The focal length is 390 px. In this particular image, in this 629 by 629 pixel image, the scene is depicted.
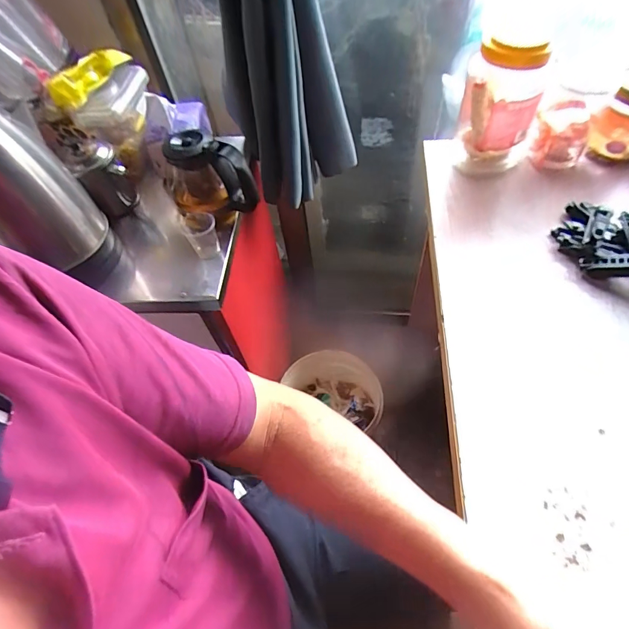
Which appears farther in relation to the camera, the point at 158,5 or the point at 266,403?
the point at 158,5

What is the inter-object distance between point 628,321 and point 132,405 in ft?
1.630

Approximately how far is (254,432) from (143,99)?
663mm

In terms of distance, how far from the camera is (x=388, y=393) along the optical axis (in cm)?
135.5

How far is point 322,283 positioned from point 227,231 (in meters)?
1.033

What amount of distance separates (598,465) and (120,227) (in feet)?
2.630

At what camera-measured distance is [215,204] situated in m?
0.674

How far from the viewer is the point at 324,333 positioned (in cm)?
142.1

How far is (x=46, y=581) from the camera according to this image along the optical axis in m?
0.160

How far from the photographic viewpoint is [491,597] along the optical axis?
22.3 cm

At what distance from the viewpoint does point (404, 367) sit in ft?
4.376

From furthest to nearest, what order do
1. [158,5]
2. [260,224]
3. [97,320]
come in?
[158,5]
[260,224]
[97,320]

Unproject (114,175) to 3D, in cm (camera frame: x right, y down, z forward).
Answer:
(-33.3, -23.0, 68.9)

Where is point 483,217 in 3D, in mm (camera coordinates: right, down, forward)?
(248, -140, 560)

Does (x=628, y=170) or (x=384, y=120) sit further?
(x=384, y=120)

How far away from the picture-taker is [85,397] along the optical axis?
0.693 ft

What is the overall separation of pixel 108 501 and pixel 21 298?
11.5 centimetres

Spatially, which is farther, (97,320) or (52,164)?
(52,164)

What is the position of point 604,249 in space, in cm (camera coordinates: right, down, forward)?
(34.7, -7.6, 44.8)

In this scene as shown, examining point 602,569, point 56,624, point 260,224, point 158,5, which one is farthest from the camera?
point 158,5

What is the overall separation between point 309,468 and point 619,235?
477 mm

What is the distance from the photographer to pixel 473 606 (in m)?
0.233

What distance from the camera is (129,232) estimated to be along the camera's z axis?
2.485 ft
